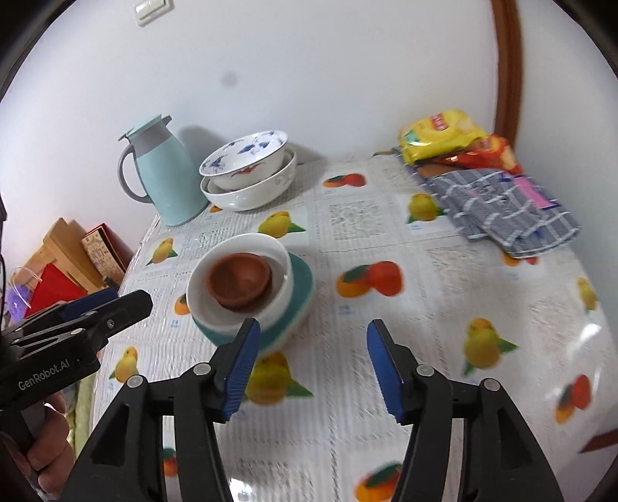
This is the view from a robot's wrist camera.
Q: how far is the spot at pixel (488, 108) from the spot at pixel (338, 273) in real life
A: 62.9 centimetres.
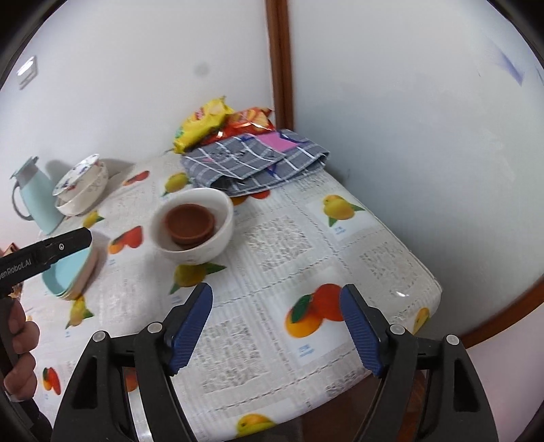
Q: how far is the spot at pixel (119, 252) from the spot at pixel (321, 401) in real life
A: 38.0 centimetres.
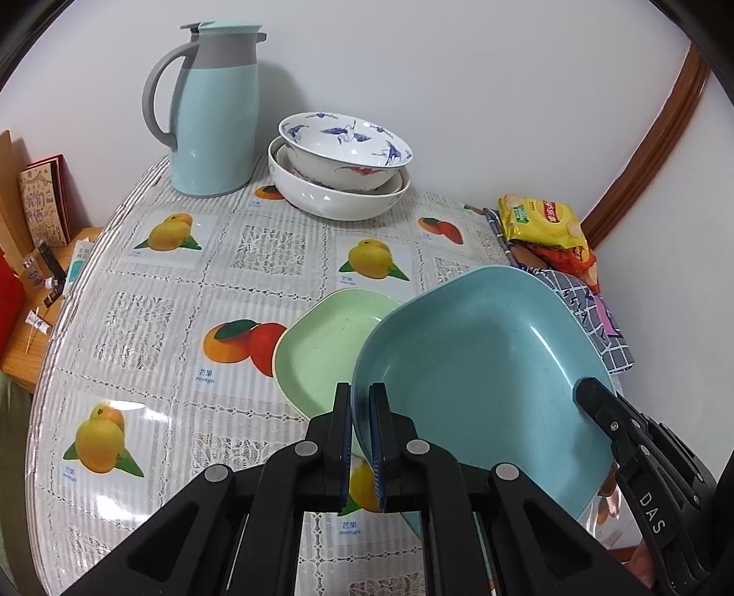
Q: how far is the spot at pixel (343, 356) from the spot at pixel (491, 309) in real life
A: 14.2 centimetres.
